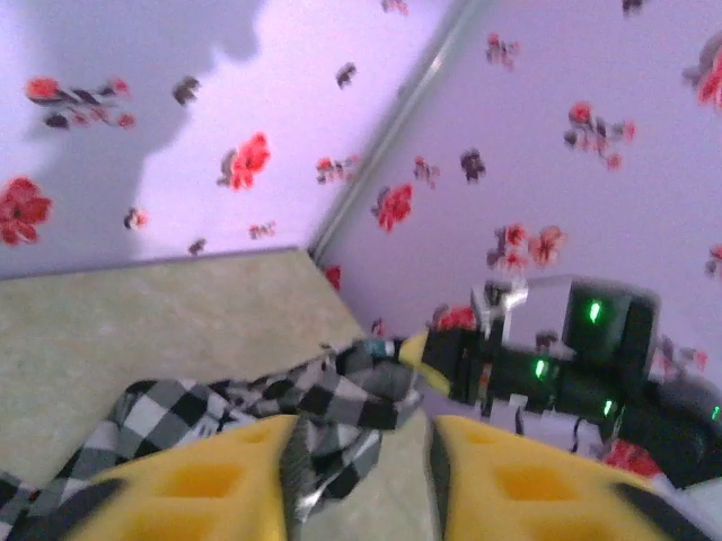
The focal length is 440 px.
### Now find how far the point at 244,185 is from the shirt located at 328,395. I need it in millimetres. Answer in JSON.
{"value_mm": 468}

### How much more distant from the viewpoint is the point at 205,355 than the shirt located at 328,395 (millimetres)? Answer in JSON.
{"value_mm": 248}

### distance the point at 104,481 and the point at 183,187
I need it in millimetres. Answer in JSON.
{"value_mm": 715}

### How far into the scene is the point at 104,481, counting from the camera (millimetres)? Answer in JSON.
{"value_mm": 63}

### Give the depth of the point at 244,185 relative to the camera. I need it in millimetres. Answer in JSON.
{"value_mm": 790}

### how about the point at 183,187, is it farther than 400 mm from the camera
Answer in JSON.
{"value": true}

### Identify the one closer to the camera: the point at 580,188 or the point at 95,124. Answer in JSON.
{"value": "point at 95,124"}

